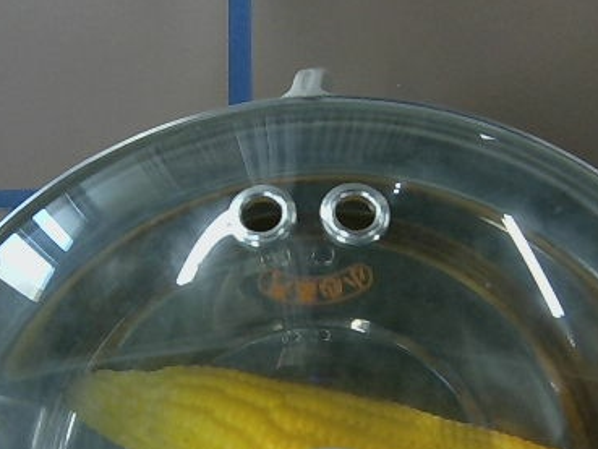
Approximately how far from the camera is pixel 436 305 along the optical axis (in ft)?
0.833

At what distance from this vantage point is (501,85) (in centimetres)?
33.6

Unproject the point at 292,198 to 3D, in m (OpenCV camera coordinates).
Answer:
(-0.002, -0.008, 0.223)

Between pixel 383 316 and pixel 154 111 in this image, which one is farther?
pixel 154 111

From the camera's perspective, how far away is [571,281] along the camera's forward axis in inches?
8.54

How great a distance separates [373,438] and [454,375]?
0.056 m

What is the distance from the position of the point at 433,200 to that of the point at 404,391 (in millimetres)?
86

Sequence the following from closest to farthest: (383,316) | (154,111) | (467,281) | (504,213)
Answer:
(504,213), (467,281), (383,316), (154,111)

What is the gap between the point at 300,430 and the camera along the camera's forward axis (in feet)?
0.733

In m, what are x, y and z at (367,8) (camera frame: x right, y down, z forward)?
(0.030, -0.096, 0.341)

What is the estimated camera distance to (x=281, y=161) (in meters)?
0.215

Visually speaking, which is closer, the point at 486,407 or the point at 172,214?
the point at 172,214

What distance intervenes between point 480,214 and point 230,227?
0.074m

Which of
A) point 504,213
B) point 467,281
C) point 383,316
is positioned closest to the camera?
point 504,213

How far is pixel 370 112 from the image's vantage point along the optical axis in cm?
20.5

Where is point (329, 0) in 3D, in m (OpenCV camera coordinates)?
(0.014, -0.099, 0.342)

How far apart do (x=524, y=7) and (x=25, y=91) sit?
225 millimetres

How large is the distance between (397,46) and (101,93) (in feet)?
0.438

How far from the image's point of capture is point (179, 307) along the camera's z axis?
9.36 inches

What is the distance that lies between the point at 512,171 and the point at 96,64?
8.15 inches

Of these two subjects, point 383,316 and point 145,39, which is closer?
point 383,316

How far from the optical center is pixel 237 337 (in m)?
0.255

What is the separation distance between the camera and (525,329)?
0.243 m
